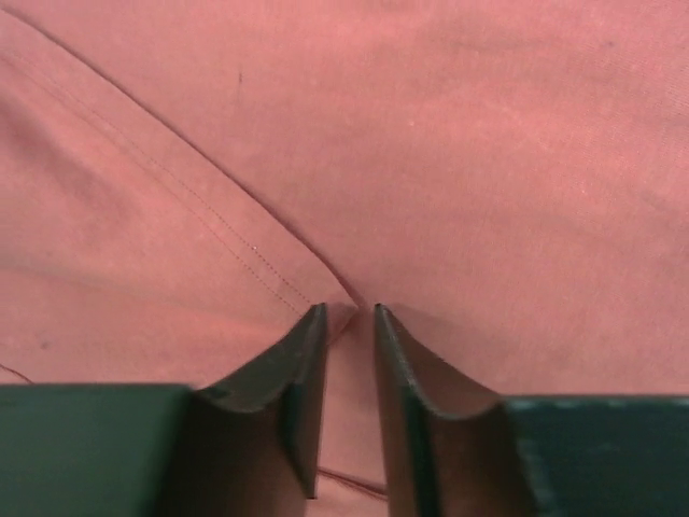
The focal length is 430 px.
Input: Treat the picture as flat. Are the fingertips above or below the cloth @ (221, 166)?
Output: Below.
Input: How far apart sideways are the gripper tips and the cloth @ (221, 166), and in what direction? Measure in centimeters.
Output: Left by 4.9 centimeters.
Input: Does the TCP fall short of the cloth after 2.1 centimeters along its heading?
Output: Yes.
